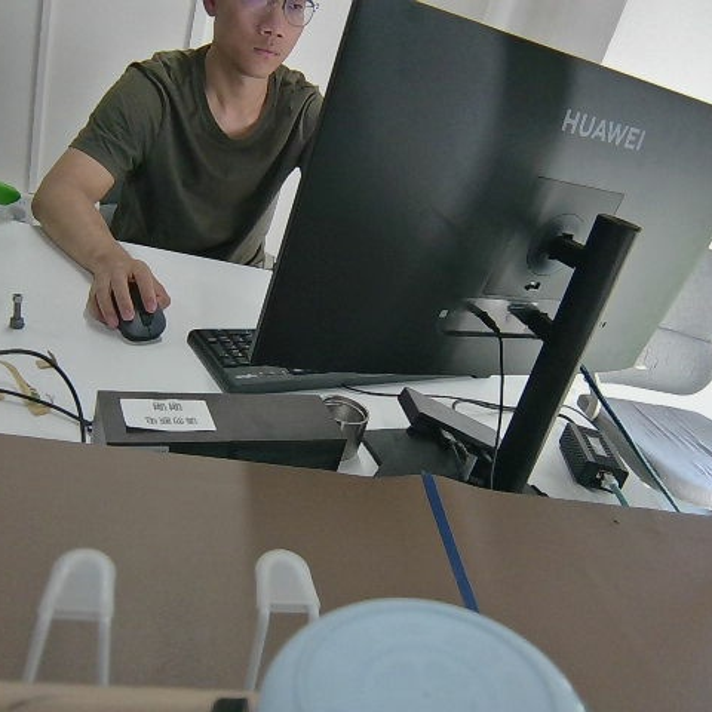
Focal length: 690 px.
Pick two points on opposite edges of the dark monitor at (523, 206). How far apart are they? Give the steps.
Actual size ≈ 31.4 cm
Opposite edges: (474, 373), (568, 55)
Size in pixels = √((568 − 474)² + (373 − 55)²) = 332 px
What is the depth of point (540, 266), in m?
0.669
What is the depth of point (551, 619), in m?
0.475
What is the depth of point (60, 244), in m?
1.027
